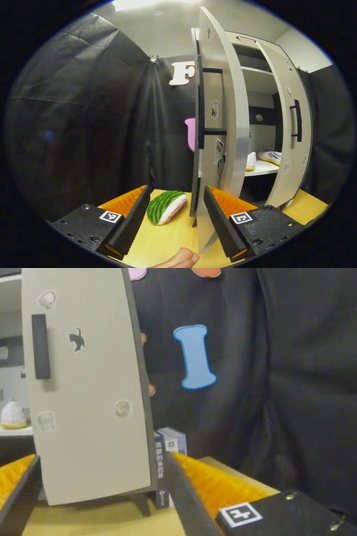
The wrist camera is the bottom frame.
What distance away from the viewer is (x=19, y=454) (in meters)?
0.69

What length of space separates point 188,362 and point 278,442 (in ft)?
2.29

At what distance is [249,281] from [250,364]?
1.624 feet

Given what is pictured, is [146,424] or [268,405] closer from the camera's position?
[146,424]

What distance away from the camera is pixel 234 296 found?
1.11 meters

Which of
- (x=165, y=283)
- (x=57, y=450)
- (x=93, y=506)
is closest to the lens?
(x=57, y=450)

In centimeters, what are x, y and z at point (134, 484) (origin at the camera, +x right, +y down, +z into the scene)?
(-9.1, 22.6, 54.5)

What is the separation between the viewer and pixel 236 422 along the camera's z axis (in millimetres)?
1187

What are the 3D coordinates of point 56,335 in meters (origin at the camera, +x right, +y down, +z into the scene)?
(-0.249, -0.153, 0.430)

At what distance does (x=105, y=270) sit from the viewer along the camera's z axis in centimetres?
48.5

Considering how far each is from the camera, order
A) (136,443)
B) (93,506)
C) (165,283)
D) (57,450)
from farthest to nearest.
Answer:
(165,283), (93,506), (136,443), (57,450)

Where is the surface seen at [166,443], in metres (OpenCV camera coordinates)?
(-0.028, 0.128, 0.652)

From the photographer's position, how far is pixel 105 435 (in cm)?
50.2

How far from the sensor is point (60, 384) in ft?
1.46

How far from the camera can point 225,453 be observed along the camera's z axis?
1.21m

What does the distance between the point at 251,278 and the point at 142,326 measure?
2.292 ft

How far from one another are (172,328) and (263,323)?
517 mm

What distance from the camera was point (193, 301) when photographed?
1064 millimetres

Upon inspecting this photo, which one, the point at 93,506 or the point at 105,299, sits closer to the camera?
the point at 105,299

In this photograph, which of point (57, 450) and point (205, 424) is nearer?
point (57, 450)

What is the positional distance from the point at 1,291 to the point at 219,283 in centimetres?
102.1

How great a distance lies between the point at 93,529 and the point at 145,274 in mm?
1202

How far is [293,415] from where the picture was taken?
1.10 metres
